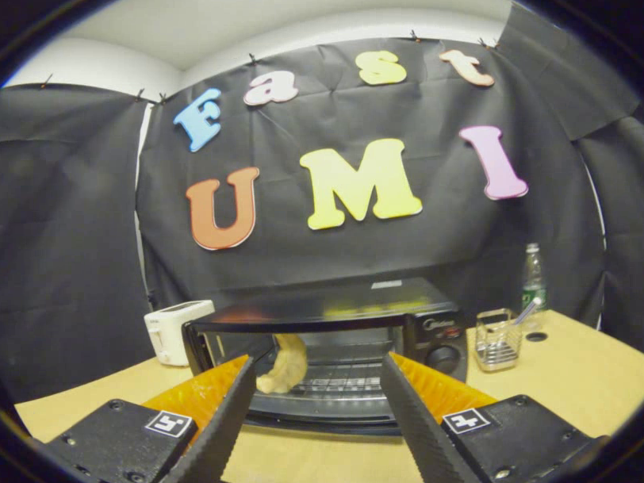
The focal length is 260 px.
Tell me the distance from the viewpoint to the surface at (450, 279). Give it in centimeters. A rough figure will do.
68
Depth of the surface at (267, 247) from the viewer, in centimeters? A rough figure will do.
83
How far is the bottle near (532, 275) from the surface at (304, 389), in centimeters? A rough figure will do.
54
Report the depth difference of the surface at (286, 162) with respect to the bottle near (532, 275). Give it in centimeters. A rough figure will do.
43
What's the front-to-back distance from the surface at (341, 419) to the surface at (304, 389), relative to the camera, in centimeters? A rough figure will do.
8
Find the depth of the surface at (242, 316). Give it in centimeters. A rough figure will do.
31
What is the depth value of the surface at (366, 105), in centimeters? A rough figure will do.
83
